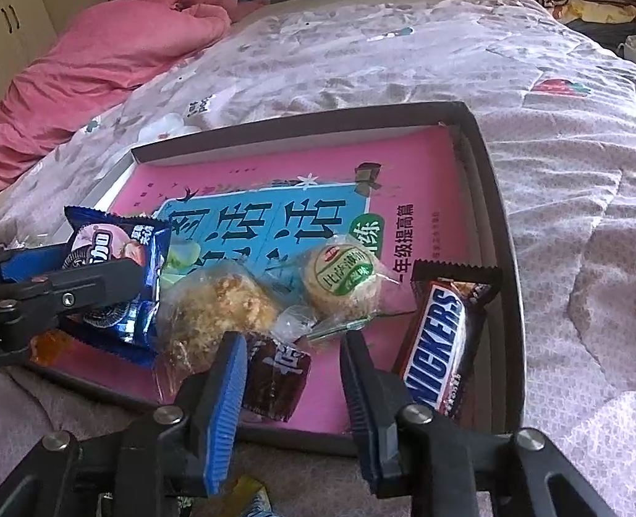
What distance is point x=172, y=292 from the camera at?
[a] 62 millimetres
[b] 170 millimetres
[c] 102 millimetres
b

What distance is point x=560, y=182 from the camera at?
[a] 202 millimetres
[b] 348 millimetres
a

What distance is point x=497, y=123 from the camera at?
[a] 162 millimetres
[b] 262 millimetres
b

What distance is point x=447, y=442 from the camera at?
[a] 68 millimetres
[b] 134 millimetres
a

